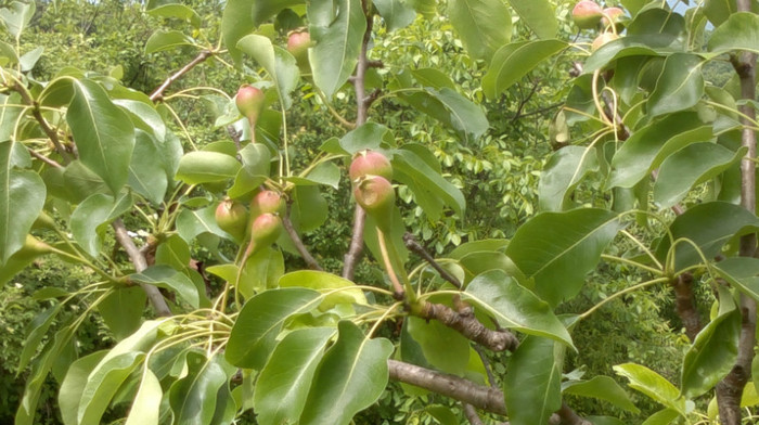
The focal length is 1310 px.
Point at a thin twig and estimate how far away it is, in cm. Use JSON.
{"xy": [140, 268], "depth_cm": 91.0}
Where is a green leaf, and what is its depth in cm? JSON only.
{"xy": [562, 249], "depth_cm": 72.5}
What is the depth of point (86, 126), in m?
0.766
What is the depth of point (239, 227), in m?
0.787
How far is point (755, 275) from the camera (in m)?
0.679
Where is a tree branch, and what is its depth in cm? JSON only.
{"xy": [360, 119], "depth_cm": 85.3}
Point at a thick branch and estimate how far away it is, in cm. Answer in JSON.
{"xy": [471, 327], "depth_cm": 71.9}
